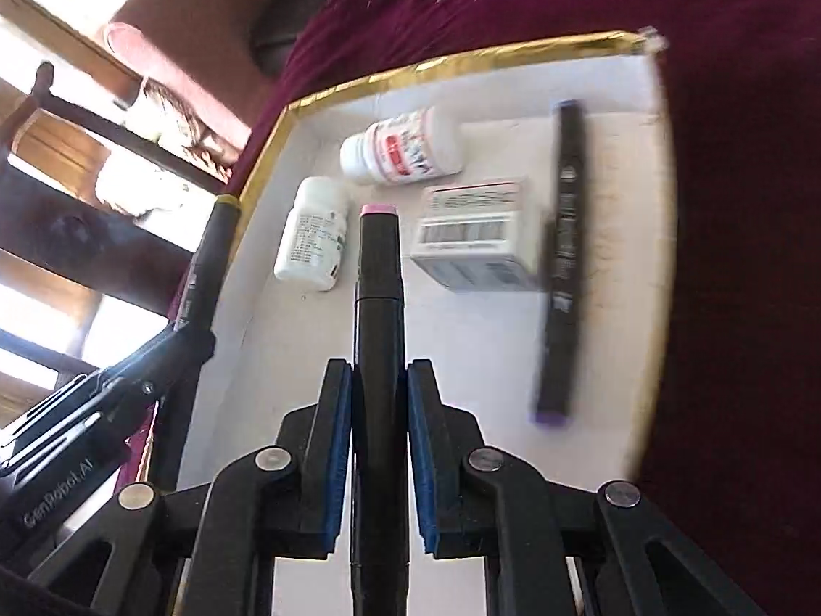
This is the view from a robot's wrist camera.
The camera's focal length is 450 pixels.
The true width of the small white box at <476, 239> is 0.05 m.
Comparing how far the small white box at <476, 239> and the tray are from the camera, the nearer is the small white box.
